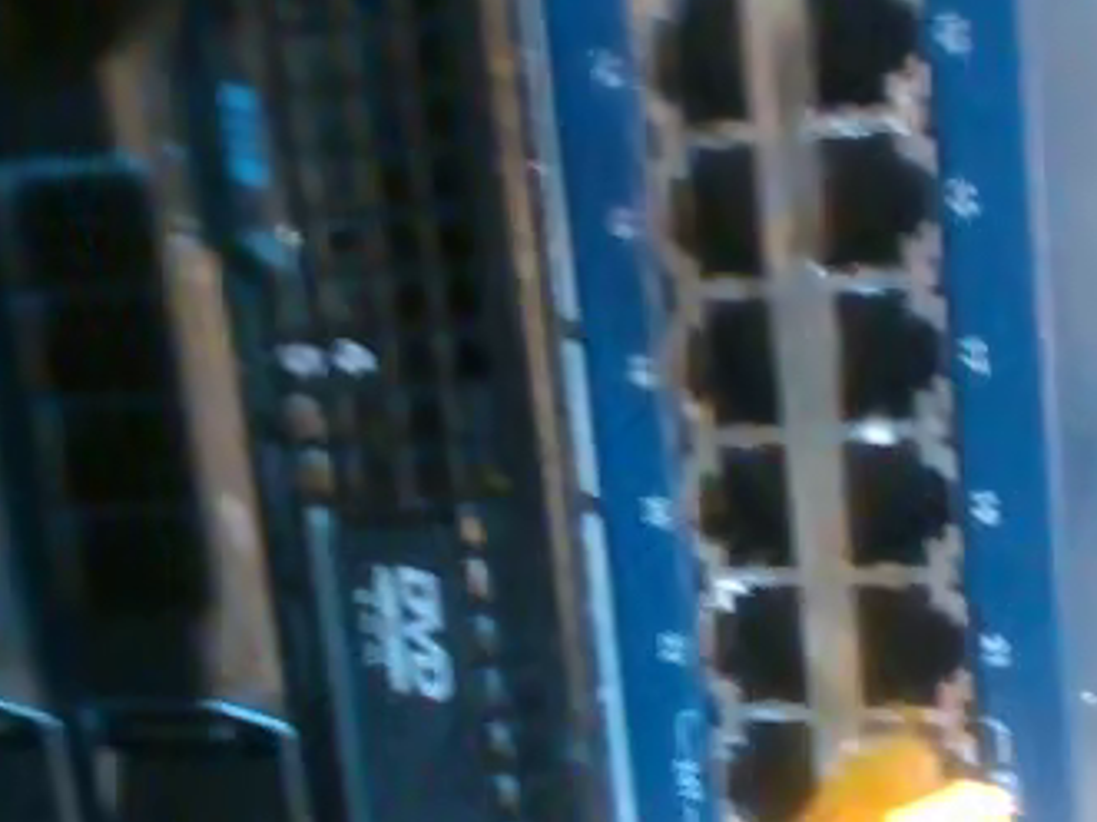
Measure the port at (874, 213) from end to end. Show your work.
True size ~ 1.1 cm
Edges: (874, 137), (874, 266)
Apparent size = 266 - 137 = 129 px
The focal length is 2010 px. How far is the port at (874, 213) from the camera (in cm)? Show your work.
Depth = focal length * true size / apparent size = 2010 * 1.1 / 129 = 17.1 cm
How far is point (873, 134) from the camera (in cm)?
17.9
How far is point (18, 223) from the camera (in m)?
0.20
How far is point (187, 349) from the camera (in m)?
0.20
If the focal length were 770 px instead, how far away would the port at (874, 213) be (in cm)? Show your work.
Depth = focal length * true size / apparent size = 770 * 1.1 / 129 = 6.6 cm
